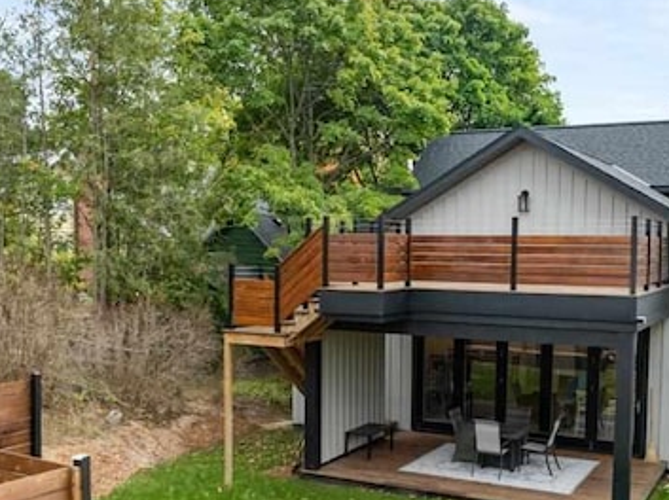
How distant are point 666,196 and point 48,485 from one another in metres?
11.0

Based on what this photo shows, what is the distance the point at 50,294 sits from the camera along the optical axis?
13.7 m

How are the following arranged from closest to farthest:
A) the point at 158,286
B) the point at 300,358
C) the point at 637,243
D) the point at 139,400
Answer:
the point at 637,243
the point at 300,358
the point at 139,400
the point at 158,286

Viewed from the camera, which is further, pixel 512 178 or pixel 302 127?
pixel 302 127

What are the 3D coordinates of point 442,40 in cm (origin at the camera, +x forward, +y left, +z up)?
(2786, -363, 697)

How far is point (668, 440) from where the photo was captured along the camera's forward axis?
38.5ft

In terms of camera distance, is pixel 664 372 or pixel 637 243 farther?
pixel 664 372

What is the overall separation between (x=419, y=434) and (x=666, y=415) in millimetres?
3949

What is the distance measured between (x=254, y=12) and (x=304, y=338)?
9.25m

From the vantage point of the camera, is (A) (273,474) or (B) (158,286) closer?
(A) (273,474)

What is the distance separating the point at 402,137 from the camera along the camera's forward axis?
1775cm

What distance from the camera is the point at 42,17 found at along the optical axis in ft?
56.7

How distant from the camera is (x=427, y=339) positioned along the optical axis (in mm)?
13584

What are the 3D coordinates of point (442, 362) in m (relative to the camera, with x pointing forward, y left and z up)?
(13.54, -1.80, -1.89)

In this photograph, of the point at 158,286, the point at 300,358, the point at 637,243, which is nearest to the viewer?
the point at 637,243

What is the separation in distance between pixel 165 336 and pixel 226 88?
6083mm

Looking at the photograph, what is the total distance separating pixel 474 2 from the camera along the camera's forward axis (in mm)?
30652

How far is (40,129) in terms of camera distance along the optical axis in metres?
17.9

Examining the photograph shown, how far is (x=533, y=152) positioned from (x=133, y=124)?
8.20 meters

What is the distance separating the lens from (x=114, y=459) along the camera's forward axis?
11.8 meters

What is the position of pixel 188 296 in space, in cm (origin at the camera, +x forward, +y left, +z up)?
(1739, 307, -99)

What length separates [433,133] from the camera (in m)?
17.7

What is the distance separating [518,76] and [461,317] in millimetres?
22541
